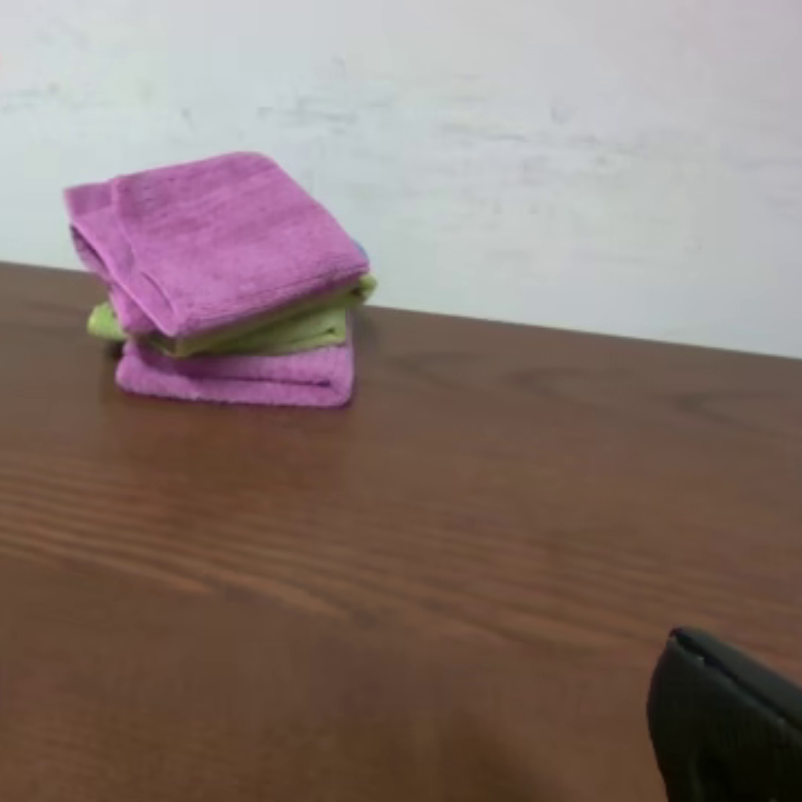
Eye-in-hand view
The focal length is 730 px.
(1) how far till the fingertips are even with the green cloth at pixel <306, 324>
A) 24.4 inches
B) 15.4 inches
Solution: B
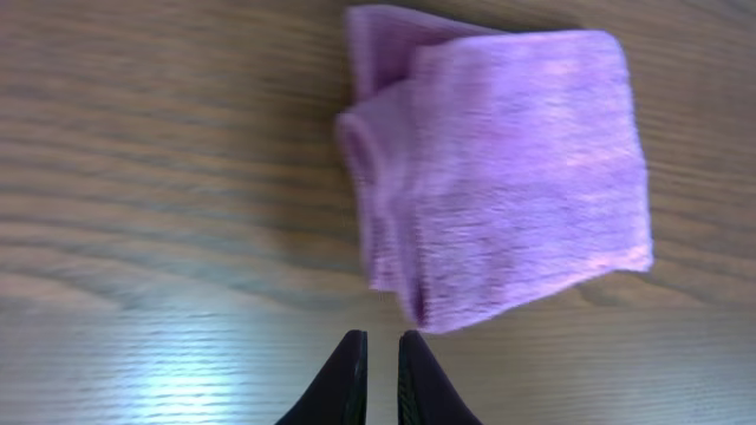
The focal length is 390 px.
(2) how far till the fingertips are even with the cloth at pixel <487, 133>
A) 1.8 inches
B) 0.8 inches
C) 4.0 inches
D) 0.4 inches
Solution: C
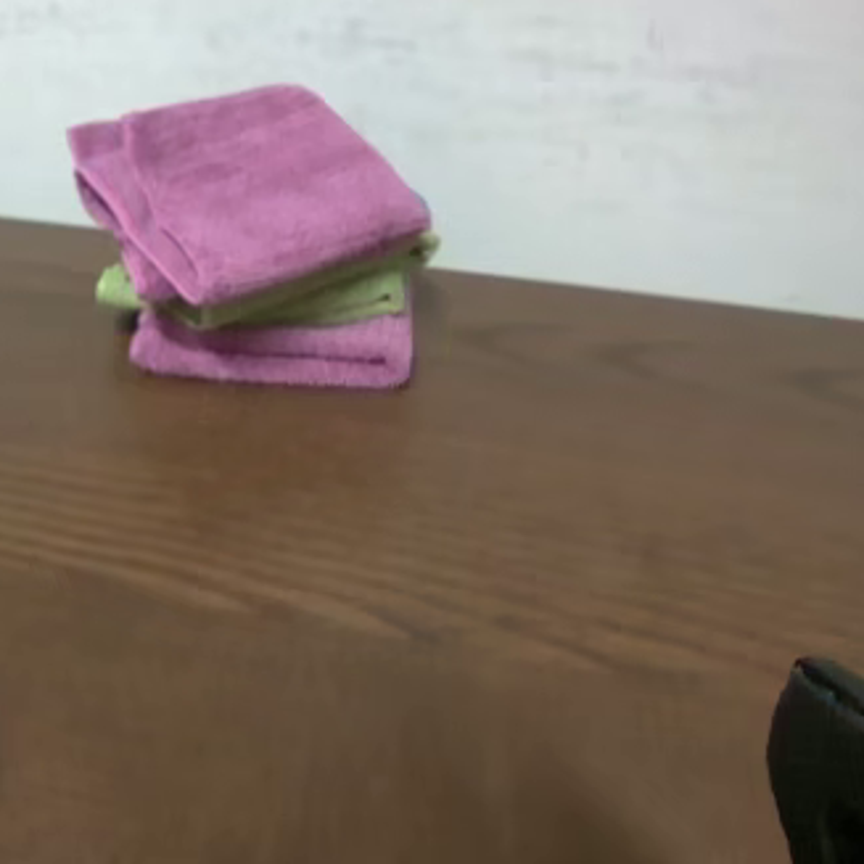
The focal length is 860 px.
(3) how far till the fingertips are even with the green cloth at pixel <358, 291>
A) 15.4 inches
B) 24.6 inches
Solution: A
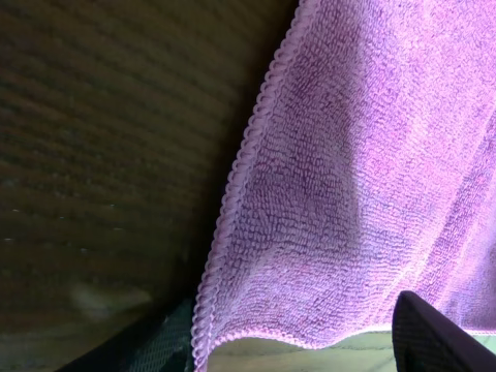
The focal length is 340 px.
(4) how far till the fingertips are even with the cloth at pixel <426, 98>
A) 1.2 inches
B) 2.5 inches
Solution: B
